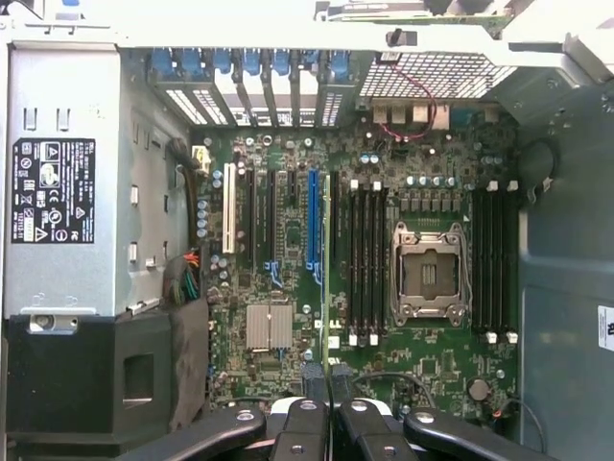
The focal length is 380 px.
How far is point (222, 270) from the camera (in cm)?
37.3
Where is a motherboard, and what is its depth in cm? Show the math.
Location: (350, 258)
Edges: (353, 126), (370, 372)
Apparent span = √((370 − 353)² + (372 − 126)²) = 247 px
Real span ≈ 24.5 cm
Depth = focal length × real span ÷ apparent span = 380 × 24.5 ÷ 247 = 37.7 cm
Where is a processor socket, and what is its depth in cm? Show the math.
Location: (427, 268)
Edges: (428, 232), (428, 317)
Apparent span = 317 − 232 = 85 px
Real span ≈ 8.3 cm
Depth = focal length × real span ÷ apparent span = 380 × 8.3 ÷ 85 = 37.1 cm
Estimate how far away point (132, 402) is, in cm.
23.7
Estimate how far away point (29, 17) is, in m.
0.231
